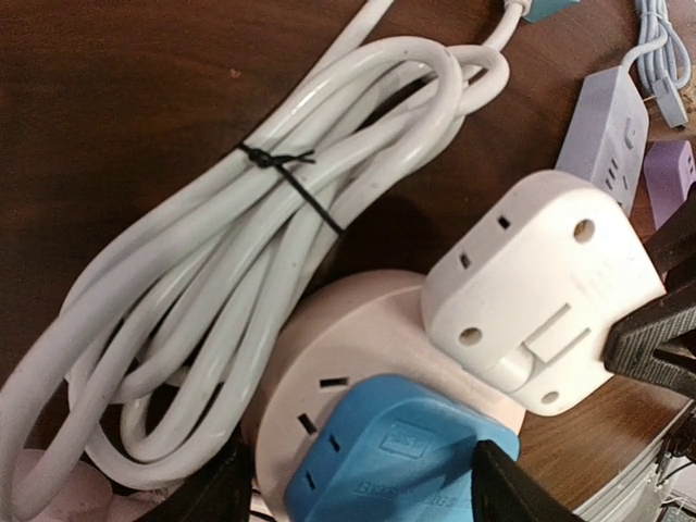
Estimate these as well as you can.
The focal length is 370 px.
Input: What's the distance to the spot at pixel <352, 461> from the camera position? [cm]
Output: It's roughly 8 cm from the lens.
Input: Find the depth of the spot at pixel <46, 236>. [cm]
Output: Roughly 8 cm.
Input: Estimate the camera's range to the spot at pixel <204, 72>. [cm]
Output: The spot at pixel <204, 72> sits about 9 cm away.
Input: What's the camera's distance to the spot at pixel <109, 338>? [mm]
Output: Estimated at 78 mm.
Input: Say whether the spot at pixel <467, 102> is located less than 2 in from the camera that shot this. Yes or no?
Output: no
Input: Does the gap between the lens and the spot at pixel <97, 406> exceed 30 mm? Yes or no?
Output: yes
